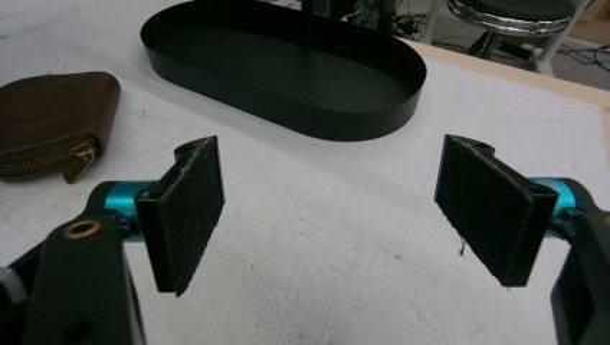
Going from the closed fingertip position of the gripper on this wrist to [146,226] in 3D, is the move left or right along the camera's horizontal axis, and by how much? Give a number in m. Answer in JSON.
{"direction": "left", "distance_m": 0.045}

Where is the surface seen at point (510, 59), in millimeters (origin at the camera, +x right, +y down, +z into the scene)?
(1112, -609, 1679)

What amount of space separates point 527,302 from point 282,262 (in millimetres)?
136

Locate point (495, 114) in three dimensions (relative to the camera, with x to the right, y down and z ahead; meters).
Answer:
(0.176, -0.053, 0.286)

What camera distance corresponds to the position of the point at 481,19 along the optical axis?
82.5 cm

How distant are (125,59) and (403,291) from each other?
349 millimetres

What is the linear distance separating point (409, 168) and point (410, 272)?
0.08 metres

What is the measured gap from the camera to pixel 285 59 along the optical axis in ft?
1.12

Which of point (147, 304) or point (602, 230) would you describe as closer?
point (602, 230)

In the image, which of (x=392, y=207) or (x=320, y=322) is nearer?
(x=320, y=322)

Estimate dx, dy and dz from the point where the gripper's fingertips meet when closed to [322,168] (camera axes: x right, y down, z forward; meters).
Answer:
(0.005, -0.009, 0.120)

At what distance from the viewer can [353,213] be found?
0.21 metres

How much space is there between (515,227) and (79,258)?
0.310ft

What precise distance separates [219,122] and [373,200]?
14.4cm

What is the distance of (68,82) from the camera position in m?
0.25

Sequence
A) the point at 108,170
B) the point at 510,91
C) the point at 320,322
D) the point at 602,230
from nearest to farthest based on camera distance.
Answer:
1. the point at 602,230
2. the point at 320,322
3. the point at 108,170
4. the point at 510,91

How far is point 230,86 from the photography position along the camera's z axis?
0.27 metres

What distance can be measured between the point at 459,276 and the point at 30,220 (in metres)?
0.26

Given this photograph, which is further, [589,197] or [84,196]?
[84,196]

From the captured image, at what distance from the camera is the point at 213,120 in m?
0.27

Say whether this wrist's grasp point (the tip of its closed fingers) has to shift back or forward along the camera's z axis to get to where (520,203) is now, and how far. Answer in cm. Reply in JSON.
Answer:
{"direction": "back", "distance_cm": 3.9}

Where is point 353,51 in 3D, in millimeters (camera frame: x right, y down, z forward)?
(54, -135, 349)

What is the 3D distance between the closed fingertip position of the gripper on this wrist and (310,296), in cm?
8.3

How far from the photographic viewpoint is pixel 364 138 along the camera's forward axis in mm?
253

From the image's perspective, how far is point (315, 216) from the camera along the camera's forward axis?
0.669ft

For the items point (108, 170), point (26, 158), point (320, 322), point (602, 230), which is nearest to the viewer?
point (602, 230)

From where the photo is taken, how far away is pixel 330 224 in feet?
0.66
